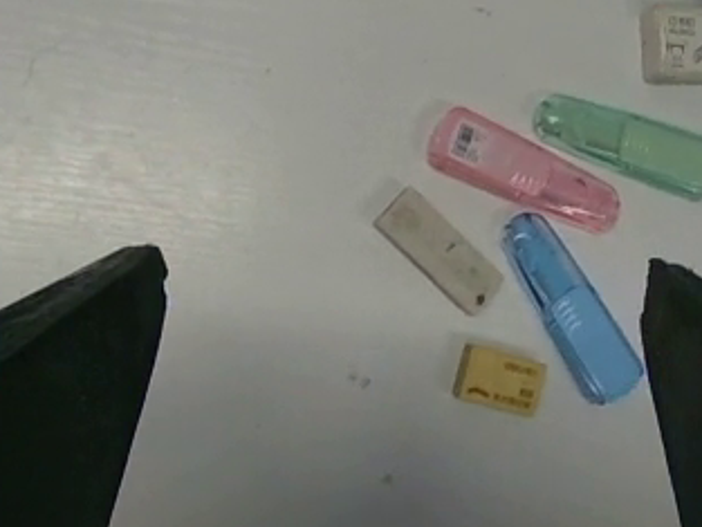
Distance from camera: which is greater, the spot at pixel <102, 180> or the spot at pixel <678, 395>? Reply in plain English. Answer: The spot at pixel <102, 180>, I'd say.
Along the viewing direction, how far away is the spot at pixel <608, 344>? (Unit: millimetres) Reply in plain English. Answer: Approximately 356 mm.
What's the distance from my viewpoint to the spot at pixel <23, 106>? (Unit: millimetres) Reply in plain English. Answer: I'd estimate 334 mm.
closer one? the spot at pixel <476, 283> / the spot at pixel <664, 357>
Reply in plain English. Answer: It looks like the spot at pixel <664, 357> is nearer.
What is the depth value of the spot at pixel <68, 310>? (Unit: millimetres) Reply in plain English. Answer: The spot at pixel <68, 310> sits about 118 mm away.
